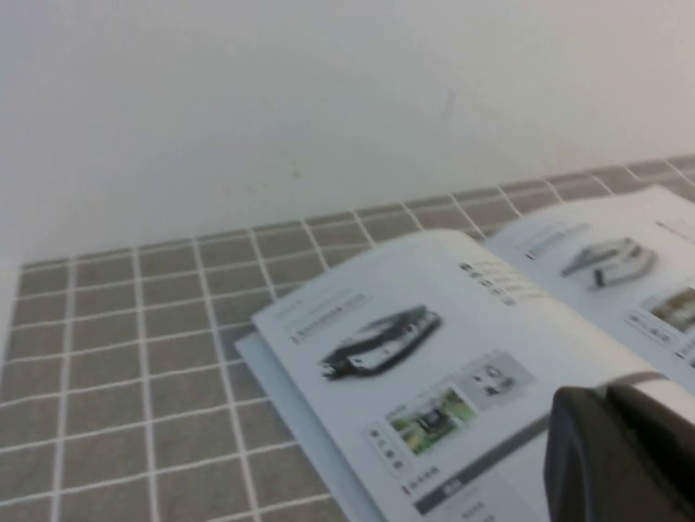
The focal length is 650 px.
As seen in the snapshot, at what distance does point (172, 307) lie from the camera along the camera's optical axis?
0.48 m

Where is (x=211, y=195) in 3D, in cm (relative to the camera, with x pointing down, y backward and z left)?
(-6.3, -54.6, 11.0)

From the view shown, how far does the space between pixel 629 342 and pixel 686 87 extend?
36.5 centimetres

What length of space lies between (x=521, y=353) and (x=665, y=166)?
1.345 ft

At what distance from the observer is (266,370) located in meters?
0.42

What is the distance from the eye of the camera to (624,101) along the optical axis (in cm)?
63.6

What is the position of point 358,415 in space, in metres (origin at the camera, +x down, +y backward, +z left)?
(0.082, -0.369, -0.009)

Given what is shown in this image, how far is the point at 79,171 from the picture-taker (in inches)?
19.60

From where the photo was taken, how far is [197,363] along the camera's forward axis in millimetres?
431

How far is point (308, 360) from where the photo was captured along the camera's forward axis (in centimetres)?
41.1

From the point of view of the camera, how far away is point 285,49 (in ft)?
1.63

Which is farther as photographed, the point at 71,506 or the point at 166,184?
the point at 166,184

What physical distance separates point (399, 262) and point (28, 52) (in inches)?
11.26

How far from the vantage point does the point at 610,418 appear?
9.7 cm

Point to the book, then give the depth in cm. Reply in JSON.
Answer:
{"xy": [434, 360], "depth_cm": 38.7}

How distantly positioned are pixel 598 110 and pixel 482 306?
317 millimetres

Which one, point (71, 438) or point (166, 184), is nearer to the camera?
point (71, 438)
